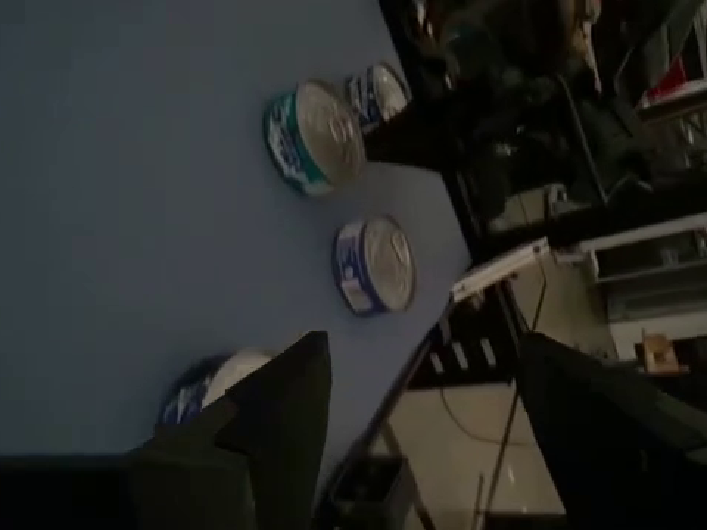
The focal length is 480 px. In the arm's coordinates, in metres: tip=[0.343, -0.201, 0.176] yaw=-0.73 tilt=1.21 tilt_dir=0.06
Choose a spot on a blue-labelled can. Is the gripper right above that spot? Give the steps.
Blue-labelled can: at (220, 370)
Spot straight below the gripper: (15, 395)
Gap right in the image ≈ 0.069 m
Gap up in the image ≈ 0.017 m
Image right, in the arm's axes = (cos(yaw), sin(yaw)) = (cos(-0.73), sin(-0.73)) = (0.745, -0.667)
Image up, in the arm's axes = (-sin(yaw), cos(yaw)) = (0.667, 0.745)
Move = gap right · image right + gap up · image up = 0.069 · (0.745, -0.667) + 0.017 · (0.667, 0.745) = (0.063, -0.033) m
Target = tip + move = (0.343, -0.201) + (0.063, -0.033) = (0.406, -0.234) m
Distance to move = √(0.063² + (-0.033)²) = 0.071 m
Lined up (within 0.02 m)? 0.071 ≥ 0.02, so no
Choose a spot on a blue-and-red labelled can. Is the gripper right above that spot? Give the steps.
Blue-and-red labelled can: at (373, 262)
Spot straight below the gripper: (15, 395)
Gap right in the image ≈ 0.209 m
Gap up in the image ≈ 0.124 m
Image right, in the arm's axes = (cos(yaw), sin(yaw)) = (cos(-0.73), sin(-0.73)) = (0.745, -0.667)
Image up, in the arm's axes = (-sin(yaw), cos(yaw)) = (0.667, 0.745)
Move = gap right · image right + gap up · image up = 0.209 · (0.745, -0.667) + 0.124 · (0.667, 0.745) = (0.238, -0.047) m
Target = tip + move = (0.343, -0.201) + (0.238, -0.047) = (0.581, -0.248) m
Distance to move = √(0.238² + (-0.047)²) = 0.243 m
Lined up (within 0.02 m)? 0.243 ≥ 0.02, so no
